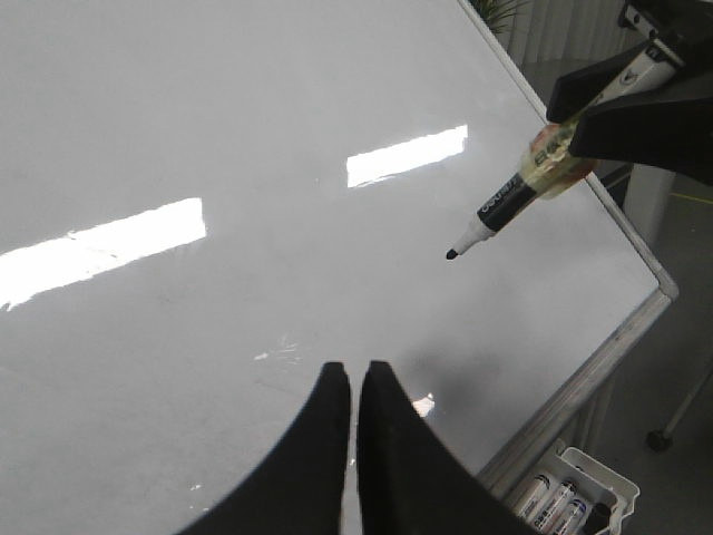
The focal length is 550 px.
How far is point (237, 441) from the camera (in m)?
0.262
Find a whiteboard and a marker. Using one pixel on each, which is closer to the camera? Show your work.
Whiteboard: pixel (198, 251), depth ~ 29.0 cm
Marker: pixel (550, 169), depth ~ 24.7 cm
Depths: 24.7 < 29.0
Closer: marker
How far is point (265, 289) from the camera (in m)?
0.303
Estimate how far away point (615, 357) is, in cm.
43.0
